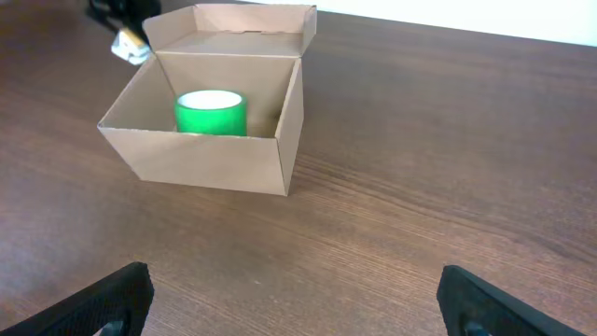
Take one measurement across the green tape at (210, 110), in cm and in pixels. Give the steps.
Real span ~ 8.1 cm
Edge pixels: (174, 110), (245, 113)
Span in pixels = sqrt((245 - 174)**2 + (113 - 110)**2) = 71 px
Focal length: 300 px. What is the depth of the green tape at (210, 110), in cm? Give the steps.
Depth = focal length * real span / span in pixels = 300 * 8.1 / 71 = 34.2 cm
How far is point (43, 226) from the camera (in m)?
0.356
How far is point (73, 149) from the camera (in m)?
0.430
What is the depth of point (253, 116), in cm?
44.9
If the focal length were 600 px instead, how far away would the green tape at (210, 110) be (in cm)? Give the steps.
Depth = focal length * real span / span in pixels = 600 * 8.1 / 71 = 68.5 cm
